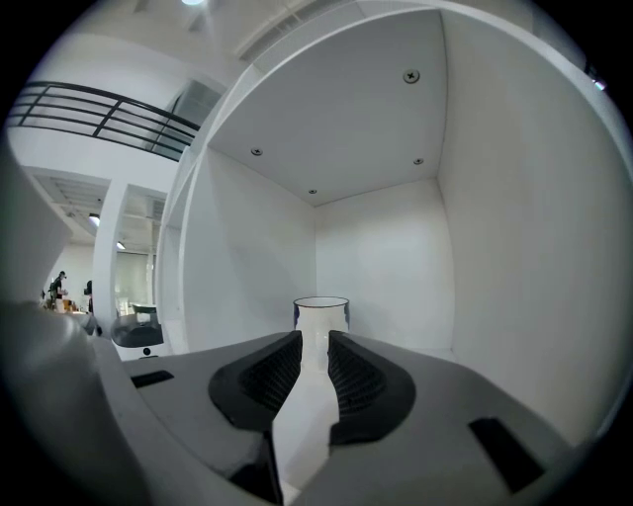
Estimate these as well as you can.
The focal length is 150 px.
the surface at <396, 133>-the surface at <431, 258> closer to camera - The surface at <396, 133>
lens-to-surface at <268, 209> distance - 8.6 in
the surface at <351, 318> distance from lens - 10.7 in
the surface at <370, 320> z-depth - 9.9 in
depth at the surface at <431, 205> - 8.3 in
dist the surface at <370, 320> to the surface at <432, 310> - 4.3 in
